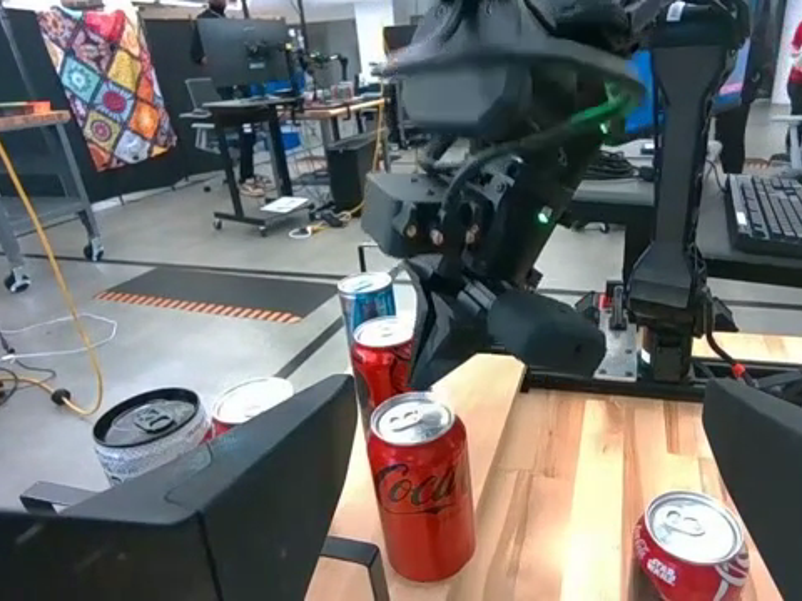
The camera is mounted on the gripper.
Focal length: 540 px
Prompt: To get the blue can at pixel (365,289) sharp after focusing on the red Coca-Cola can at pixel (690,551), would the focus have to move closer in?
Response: No.

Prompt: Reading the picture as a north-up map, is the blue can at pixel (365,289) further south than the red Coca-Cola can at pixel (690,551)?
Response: No.

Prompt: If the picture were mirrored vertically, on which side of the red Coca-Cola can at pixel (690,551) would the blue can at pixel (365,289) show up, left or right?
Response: Left.

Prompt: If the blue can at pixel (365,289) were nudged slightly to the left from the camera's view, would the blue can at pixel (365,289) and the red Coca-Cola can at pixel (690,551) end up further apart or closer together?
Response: Further apart.

